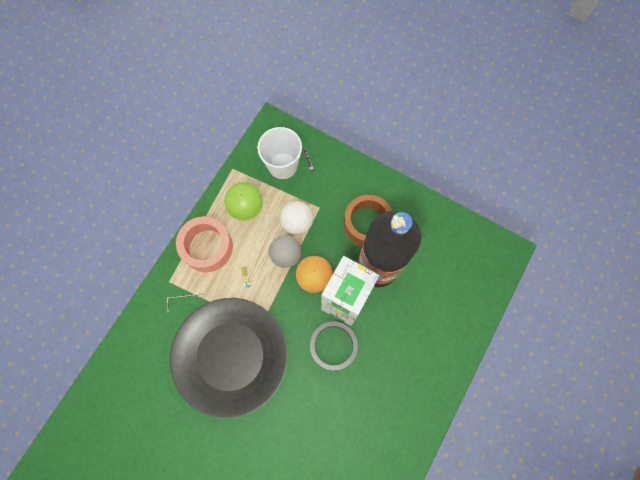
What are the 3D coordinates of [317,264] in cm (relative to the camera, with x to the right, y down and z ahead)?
(-0.5, 4.8, 97.4)

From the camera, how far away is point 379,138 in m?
1.79

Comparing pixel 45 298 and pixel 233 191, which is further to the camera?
pixel 45 298

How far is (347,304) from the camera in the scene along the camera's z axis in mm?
826

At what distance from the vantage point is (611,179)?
1748mm

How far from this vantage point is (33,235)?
1.69m

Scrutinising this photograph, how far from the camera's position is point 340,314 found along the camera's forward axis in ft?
3.05

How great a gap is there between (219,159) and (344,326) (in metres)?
0.99

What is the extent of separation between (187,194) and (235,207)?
788 millimetres

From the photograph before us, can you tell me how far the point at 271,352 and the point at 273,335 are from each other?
3.3cm

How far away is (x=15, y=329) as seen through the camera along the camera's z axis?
160.6 cm

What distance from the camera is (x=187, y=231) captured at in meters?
1.01

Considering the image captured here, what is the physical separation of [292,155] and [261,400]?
515 mm

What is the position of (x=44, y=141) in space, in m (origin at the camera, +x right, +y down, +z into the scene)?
(-0.986, -0.352, 1.783)

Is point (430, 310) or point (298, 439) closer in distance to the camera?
point (298, 439)

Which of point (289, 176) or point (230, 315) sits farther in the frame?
point (289, 176)

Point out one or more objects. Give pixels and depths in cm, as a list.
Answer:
- cup [280, 151]: 109.6 cm

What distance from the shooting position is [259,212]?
1039 millimetres
